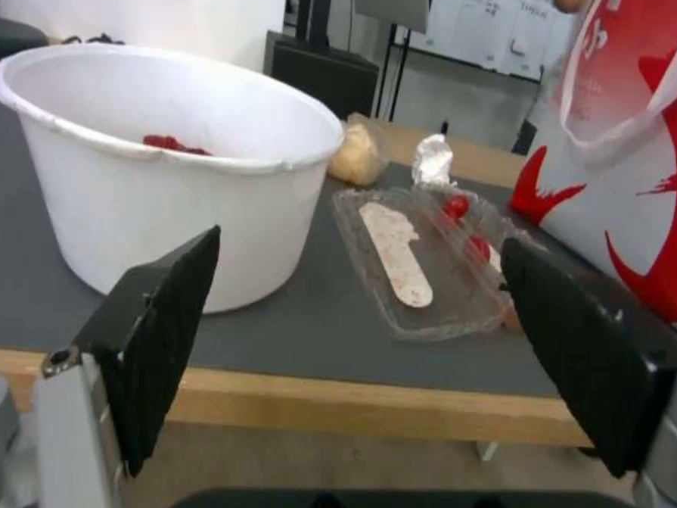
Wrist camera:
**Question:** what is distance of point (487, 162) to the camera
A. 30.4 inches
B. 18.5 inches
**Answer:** A. 30.4 inches

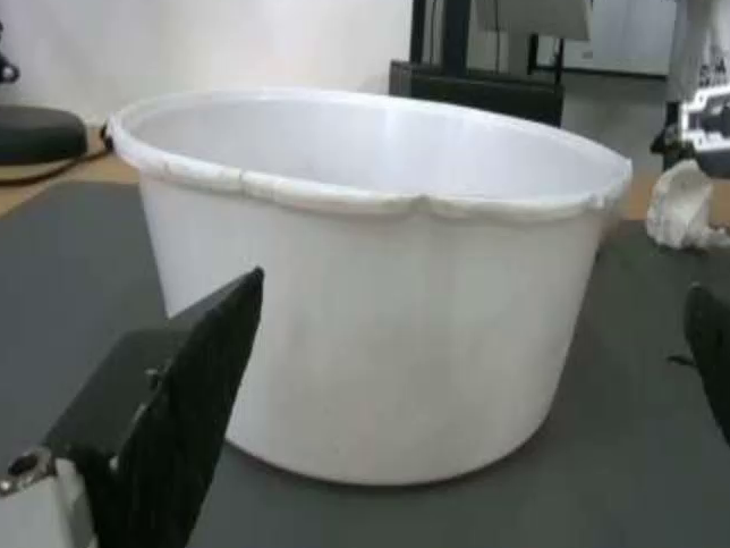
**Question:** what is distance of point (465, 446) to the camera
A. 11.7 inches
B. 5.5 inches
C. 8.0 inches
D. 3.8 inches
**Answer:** C. 8.0 inches

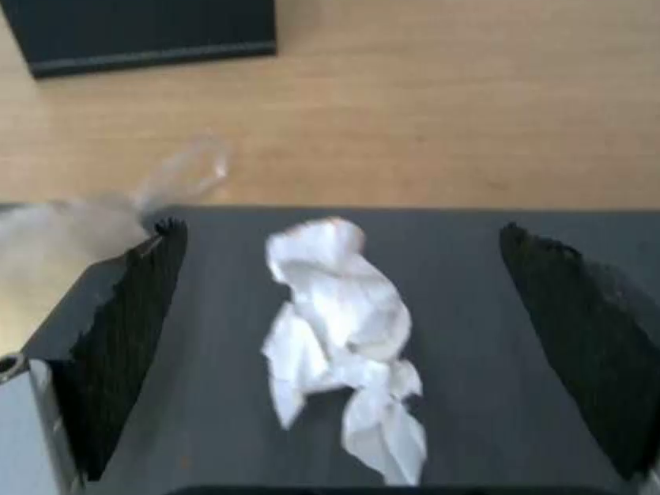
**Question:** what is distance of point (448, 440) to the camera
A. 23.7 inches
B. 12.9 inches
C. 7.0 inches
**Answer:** C. 7.0 inches

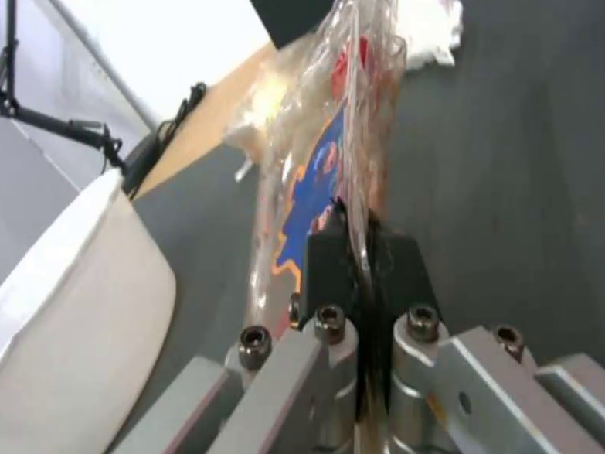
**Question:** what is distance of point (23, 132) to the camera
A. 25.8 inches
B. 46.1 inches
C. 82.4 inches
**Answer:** B. 46.1 inches

